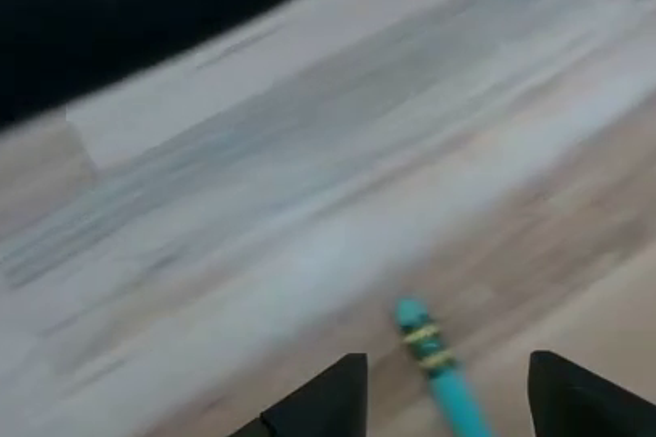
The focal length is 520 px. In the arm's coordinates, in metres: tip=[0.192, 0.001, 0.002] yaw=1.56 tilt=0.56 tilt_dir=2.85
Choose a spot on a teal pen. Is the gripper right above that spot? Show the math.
Teal pen: at (461, 426)
Where the gripper would land: (435, 379)
Offset right in the picture ≈ 0.006 m
Offset up in the picture ≈ -0.011 m
Picture right, in the arm's axes = (cos(yaw), sin(yaw)) = (cos(1.56), sin(1.56)) = (0.011, 1.000)
Picture up, in the arm's axes = (-sin(yaw), cos(yaw)) = (-1.000, 0.011)
Move = offset right × picture right + offset up × picture up = 0.006 × (0.011, 1.000) + (-0.011) × (-1.000, 0.011) = (0.011, 0.006) m
New position = tip + move = (0.192, 0.001) + (0.011, 0.006) = (0.203, 0.007) m
Length of the move = √(0.011² + 0.006²) = 0.013 m
Lined up (within 0.02 m)? 0.013 < 0.02, so yes
